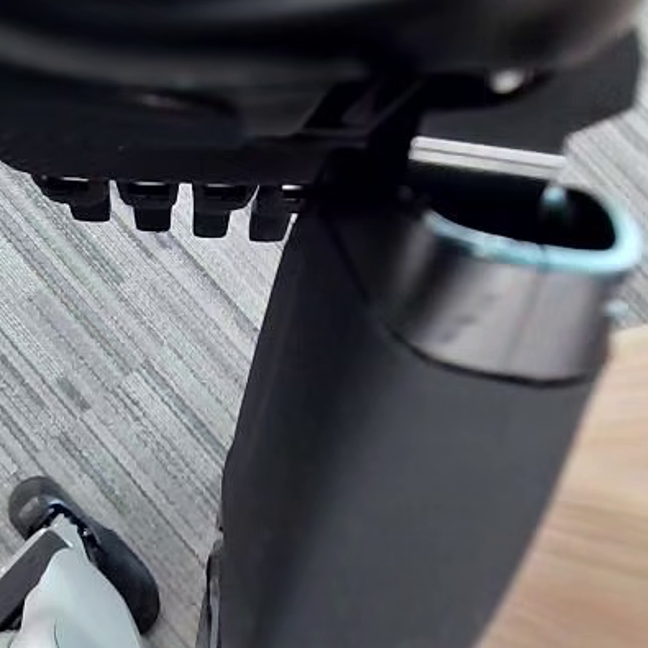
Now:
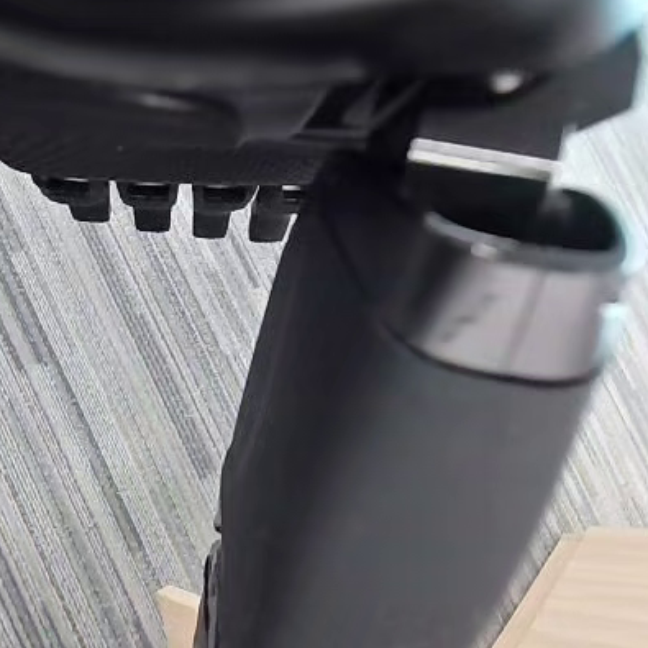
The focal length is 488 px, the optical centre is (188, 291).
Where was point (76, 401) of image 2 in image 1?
[207, 271]
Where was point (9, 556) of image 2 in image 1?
[193, 403]
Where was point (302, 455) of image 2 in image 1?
on the gripper
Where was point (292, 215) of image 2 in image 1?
on the gripper
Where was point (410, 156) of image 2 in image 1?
on the gripper
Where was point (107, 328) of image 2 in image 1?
hidden
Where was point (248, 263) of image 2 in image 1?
hidden
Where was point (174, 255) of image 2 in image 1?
hidden
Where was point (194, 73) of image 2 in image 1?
on the gripper
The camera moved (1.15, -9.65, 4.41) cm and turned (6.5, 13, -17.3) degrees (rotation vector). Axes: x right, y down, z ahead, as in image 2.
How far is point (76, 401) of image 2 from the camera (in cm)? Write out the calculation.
Same point in image 1: (207, 271)
Lens distortion: small
With the camera's turn undone = (207, 271) rotated by (-6.5, -13, 17.3) degrees = (93, 316)
Shift in y = 316 - 401 = -85 px
Pixels from centre = 316 - 291 = 25 px
Depth = (focal length * move down - pixels from centre * move ahead) / shift = (488 * (-9.65) - 25 * 4.41) / (-85) = (-4709.2 - 110.25) / (-85) = -4819.45 / (-85) = 56.7 cm
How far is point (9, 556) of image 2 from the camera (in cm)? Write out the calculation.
Same point in image 1: (193, 403)
Lens distortion: small
With the camera's turn undone = (193, 403) rotated by (-6.5, -13, 17.3) degrees = (35, 446)
Shift in y = 446 - 556 = -110 px
Pixels from centre = 446 - 291 = 155 px
Depth = (focal length * move down - pixels from centre * move ahead) / shift = (488 * (-9.65) - 155 * 4.41) / (-110) = (-4709.2 - 683.55) / (-110) = -5392.75 / (-110) = 49.0 cm
